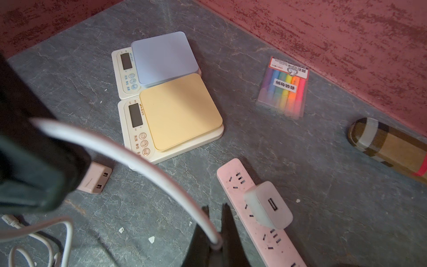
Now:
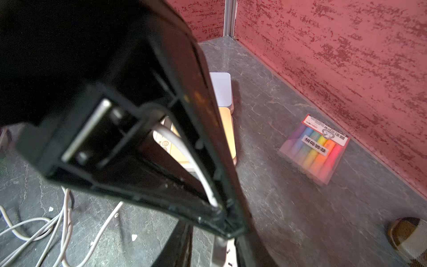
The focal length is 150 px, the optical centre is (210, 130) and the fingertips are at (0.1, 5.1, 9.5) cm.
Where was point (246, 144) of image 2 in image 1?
[226, 106]
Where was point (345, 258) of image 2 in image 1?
[326, 167]
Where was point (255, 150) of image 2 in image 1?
[236, 108]
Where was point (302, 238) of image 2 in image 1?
[294, 167]
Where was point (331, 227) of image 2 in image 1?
[312, 149]
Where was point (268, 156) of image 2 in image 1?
[249, 109]
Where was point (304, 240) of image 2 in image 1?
[296, 168]
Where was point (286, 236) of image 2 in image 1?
[283, 171]
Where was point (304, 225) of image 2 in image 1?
[293, 156]
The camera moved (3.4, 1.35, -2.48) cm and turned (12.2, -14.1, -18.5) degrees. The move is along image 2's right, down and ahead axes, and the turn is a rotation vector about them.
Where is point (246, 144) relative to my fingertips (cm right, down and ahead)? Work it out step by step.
Same point in image 1: (226, 106)
Lens distortion: small
Without the rotation = (226, 106) rotated by (-12.2, 14.1, 18.5) degrees = (266, 150)
Shift in x = 266 - 246 = 20 px
Pixels from centre = 266 - 210 = 56 px
Depth = (focal length × move right - pixels from centre × move ahead) / shift = (150 × 3.4 - 56 × (-2.48)) / 20 = (510 - (-138.88)) / 20 = 648.88 / 20 = 32.4 cm
Right of the camera ≈ 7.7 cm
Down from the camera ≈ 2.8 cm
Offset = (right, down, depth) - fingertips = (7.7, 2.8, 32.4) - (0.1, 5.1, 9.5) = (7.6, -2.3, 22.9) cm
Would the fingertips close on that exact spot? no
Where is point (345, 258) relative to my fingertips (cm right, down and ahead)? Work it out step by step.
Same point in image 1: (326, 167)
Lens distortion: small
Without the rotation = (326, 167) rotated by (-12.2, 14.1, 18.5) degrees = (389, 279)
Shift in x = 389 - 345 = 44 px
Pixels from centre = 389 - 210 = 179 px
Depth = (focal length × move right - pixels from centre × move ahead) / shift = (150 × 3.4 - 179 × (-2.48)) / 44 = (510 - (-443.92)) / 44 = 953.92 / 44 = 21.7 cm
Right of the camera ≈ 19.6 cm
Down from the camera ≈ 17.3 cm
Offset = (right, down, depth) - fingertips = (19.6, 17.3, 21.7) - (0.1, 5.1, 9.5) = (19.5, 12.2, 12.2) cm
Would the fingertips close on that exact spot? no
